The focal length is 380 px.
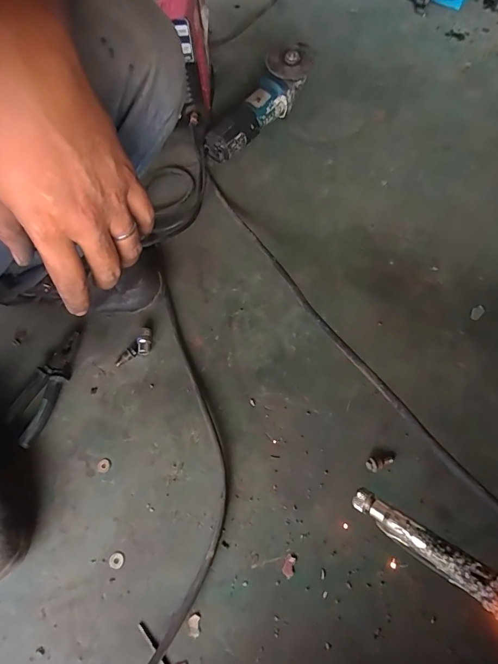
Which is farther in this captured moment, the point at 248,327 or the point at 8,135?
the point at 248,327

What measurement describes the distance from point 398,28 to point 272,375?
95.8cm

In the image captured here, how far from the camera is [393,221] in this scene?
68.9 centimetres

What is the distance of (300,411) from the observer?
0.556 metres

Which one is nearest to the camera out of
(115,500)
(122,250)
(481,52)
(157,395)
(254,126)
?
(122,250)

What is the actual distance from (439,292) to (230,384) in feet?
1.212

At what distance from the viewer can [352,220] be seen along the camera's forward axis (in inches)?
27.13

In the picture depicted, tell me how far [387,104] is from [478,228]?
352mm

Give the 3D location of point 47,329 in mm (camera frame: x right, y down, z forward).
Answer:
(-338, -5, 641)

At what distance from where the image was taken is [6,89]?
7.55 inches

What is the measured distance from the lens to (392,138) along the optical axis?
760mm

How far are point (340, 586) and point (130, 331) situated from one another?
1.480 ft

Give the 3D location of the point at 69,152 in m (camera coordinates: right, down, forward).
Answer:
(-0.100, -0.100, 0.215)

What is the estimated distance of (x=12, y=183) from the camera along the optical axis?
21.4 cm

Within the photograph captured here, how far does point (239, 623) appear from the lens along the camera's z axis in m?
0.456

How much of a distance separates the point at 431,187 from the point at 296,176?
249 mm

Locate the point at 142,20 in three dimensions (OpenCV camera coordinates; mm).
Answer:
(-81, -237, 292)

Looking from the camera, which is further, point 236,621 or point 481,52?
point 481,52

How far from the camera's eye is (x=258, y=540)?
49.0 centimetres

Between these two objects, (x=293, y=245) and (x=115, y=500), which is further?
(x=293, y=245)

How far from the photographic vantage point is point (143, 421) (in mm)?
561

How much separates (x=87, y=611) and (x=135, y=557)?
7.8 cm

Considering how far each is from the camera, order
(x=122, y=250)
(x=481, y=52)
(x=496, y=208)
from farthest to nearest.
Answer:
(x=481, y=52), (x=496, y=208), (x=122, y=250)
